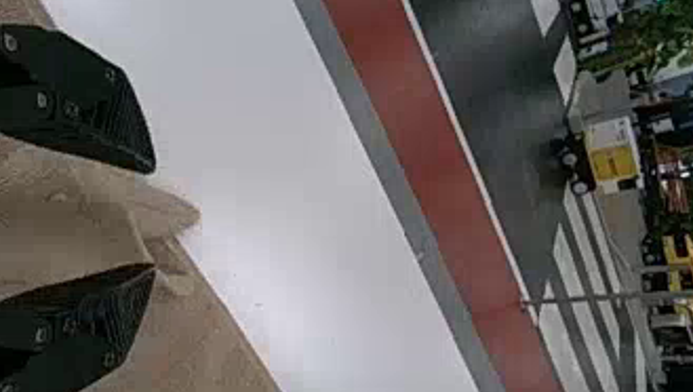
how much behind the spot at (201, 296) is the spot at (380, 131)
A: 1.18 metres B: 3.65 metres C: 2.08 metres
C
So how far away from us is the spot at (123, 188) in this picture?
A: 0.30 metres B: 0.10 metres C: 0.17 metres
A
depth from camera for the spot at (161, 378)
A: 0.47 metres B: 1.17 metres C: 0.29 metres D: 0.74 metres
C
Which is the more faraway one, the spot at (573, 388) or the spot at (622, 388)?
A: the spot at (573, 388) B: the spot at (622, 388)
B
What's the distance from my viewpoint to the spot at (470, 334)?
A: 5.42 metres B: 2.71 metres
B
